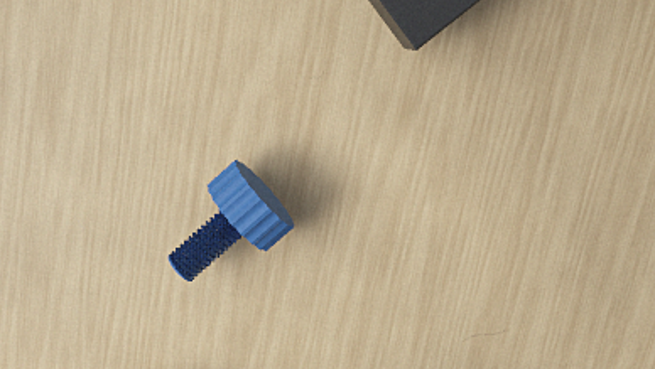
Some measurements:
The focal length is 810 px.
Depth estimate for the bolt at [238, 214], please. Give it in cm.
24.6
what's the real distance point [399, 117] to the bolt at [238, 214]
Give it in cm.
6.5
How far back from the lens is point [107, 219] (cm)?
27.4
